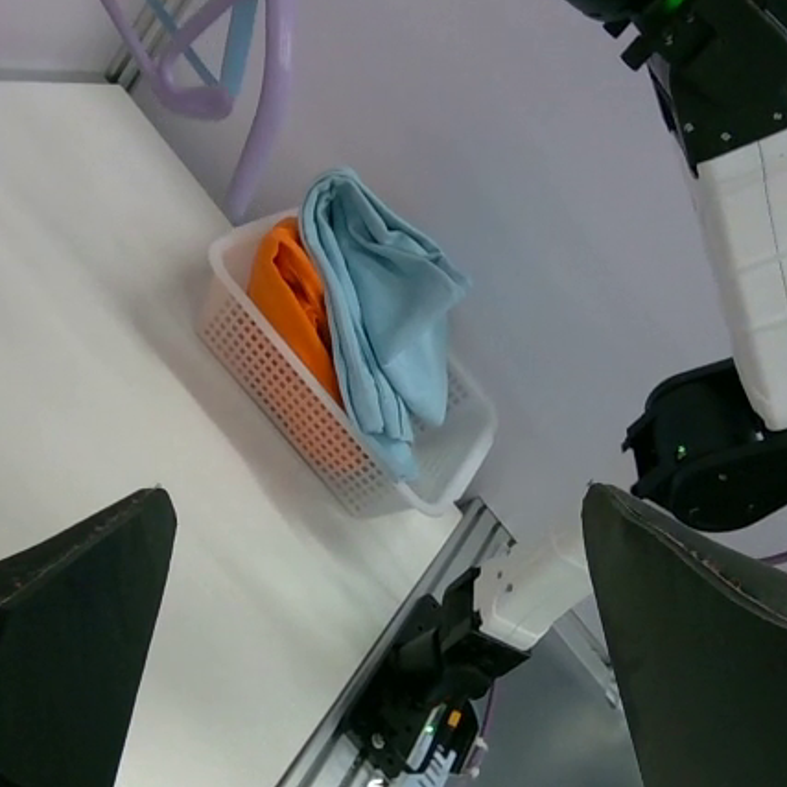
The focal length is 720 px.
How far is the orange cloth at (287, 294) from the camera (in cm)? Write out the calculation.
True size ≈ 15.8 cm
Endpoints: (264, 237), (328, 394)
Size in the image = √((328 − 264)² + (394 − 237)²) = 170 px
Distance = focal length × true size / size in the image = 720 × 15.8 / 170 = 66.9 cm
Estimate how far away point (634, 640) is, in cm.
11.9
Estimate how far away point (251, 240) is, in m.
0.733
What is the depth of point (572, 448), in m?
0.876
